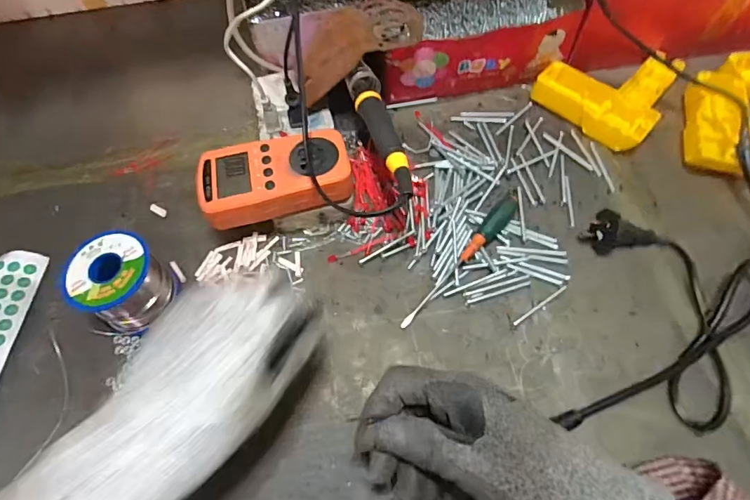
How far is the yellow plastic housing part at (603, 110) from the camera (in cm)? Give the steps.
Opposite edges: (531, 87), (670, 87)
True size parallel to the image plane ≈ 14.7 cm
Apparent size = 670 - 531 = 139 px
Focal length ≈ 450 px
Depth = focal length * true size / apparent size = 450 * 14.7 / 139 = 47.6 cm
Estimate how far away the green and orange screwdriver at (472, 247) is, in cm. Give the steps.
Opposite edges: (515, 193), (404, 328)
True size parallel to the image plane ≈ 14.7 cm
Apparent size = sqrt((515 - 404)^2 + (328 - 193)^2) = 175 px
Depth = focal length * true size / apparent size = 450 * 14.7 / 175 = 37.8 cm
